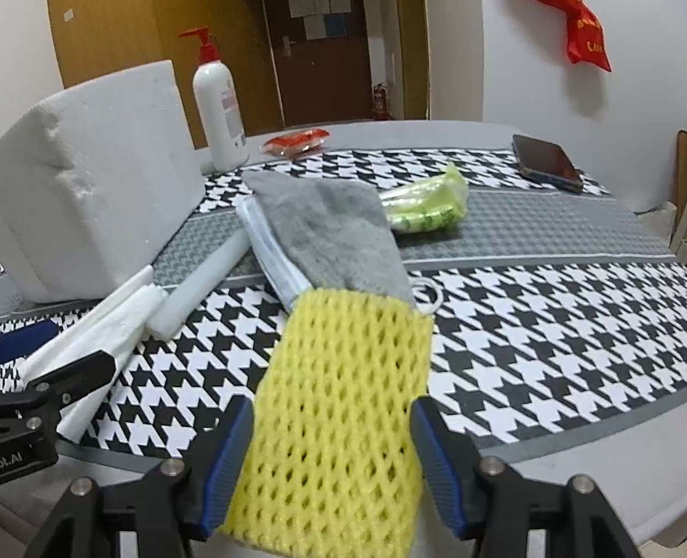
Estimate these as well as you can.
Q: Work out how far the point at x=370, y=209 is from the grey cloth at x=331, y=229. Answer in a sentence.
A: I get 3.3 centimetres.
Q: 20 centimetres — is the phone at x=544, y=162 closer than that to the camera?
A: nope
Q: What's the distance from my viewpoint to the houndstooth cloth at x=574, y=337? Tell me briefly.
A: 15.2 centimetres from the camera.
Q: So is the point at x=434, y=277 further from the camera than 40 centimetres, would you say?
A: nope
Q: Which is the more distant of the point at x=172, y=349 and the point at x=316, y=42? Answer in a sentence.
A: I'd go with the point at x=316, y=42.
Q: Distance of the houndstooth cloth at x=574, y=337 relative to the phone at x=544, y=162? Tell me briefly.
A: Looks like 27.0 centimetres.
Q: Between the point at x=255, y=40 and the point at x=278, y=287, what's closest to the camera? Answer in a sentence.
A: The point at x=278, y=287 is nearer the lens.
